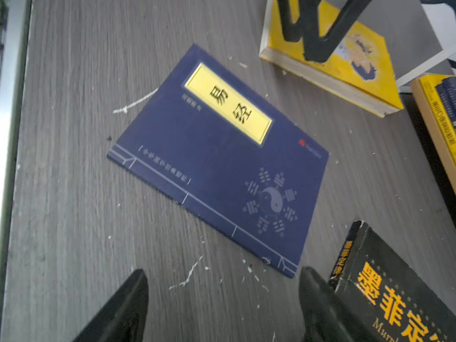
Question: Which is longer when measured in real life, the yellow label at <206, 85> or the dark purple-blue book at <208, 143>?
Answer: dark purple-blue book

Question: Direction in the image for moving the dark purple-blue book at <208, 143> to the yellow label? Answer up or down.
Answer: up

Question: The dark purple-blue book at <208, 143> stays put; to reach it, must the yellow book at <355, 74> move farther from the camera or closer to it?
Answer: closer

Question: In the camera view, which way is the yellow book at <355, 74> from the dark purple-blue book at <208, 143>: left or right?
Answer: right

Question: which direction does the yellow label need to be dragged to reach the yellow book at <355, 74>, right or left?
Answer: right

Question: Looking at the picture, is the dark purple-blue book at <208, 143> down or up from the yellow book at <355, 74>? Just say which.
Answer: down

